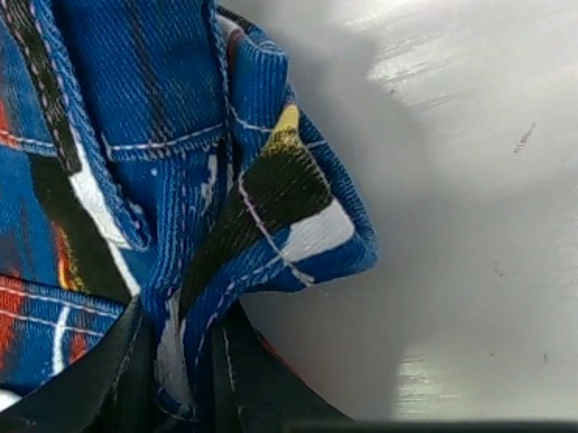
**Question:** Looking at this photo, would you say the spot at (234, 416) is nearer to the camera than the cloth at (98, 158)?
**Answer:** Yes

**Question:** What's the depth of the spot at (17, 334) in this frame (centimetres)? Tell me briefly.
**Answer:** In this image, the depth of the spot at (17, 334) is roughly 14.9 centimetres.

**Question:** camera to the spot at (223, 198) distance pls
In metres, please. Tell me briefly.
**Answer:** From the viewpoint of this photo, the spot at (223, 198) is 0.123 metres away.

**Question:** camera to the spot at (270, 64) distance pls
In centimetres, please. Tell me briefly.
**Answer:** Measured from the camera, the spot at (270, 64) is 11.6 centimetres away.

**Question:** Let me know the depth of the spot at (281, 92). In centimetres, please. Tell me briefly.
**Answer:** Relative to the camera, the spot at (281, 92) sits at a depth of 11.8 centimetres.

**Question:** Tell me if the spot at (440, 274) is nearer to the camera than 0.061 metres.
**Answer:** No

